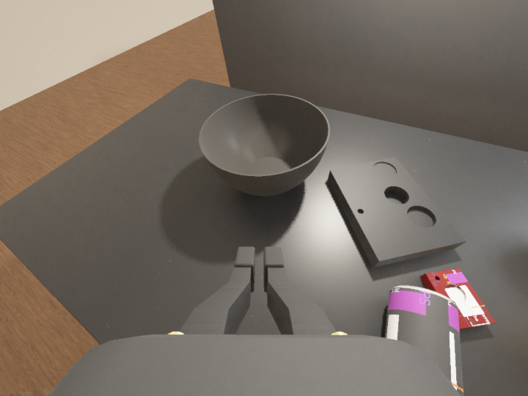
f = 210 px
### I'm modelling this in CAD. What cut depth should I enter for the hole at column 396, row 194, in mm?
25

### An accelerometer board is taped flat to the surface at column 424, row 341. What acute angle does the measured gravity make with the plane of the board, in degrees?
71

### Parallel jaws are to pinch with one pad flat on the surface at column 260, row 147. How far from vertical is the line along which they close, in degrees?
48

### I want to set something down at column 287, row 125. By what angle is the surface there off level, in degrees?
65

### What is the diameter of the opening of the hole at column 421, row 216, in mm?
45

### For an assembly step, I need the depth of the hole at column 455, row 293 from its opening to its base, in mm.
5

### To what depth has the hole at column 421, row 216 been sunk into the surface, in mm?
10

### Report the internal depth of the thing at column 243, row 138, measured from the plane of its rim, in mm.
127

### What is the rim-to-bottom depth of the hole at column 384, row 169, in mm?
3

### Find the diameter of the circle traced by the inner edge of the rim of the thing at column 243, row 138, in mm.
236

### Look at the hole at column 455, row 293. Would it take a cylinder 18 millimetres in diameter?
yes

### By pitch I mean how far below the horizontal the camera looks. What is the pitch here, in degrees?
54

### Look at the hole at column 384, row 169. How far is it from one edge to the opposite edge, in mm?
46

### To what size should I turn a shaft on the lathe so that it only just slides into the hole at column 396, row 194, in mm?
43

